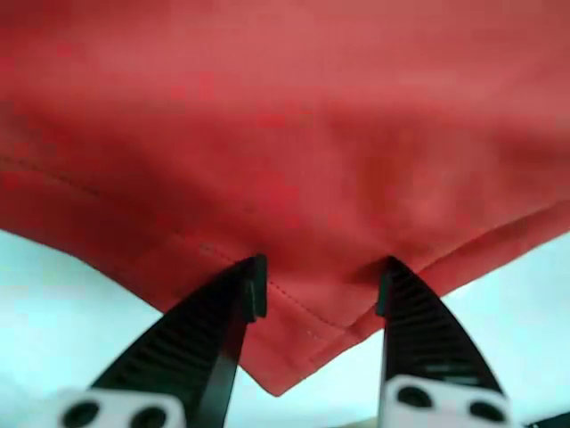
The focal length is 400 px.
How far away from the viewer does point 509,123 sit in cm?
10.7

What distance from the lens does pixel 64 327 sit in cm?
13.6

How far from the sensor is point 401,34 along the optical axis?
93mm

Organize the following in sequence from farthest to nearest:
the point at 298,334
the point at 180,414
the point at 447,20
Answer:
the point at 298,334
the point at 447,20
the point at 180,414

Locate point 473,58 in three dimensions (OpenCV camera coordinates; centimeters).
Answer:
(4.6, -3.8, 9.8)

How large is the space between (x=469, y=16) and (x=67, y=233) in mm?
115

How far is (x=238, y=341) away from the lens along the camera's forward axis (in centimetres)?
10.9

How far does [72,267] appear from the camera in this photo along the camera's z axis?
12.1cm

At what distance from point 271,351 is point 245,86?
0.305 ft

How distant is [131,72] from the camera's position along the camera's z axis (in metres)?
0.09

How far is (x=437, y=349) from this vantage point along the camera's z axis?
0.291 ft

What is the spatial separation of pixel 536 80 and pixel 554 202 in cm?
3.9

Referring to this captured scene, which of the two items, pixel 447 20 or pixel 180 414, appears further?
pixel 447 20

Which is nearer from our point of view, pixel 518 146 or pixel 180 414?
pixel 180 414

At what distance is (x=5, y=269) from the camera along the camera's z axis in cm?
12.0

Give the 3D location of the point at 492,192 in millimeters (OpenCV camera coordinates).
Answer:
(61, -6, 119)

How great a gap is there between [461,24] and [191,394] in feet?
0.33
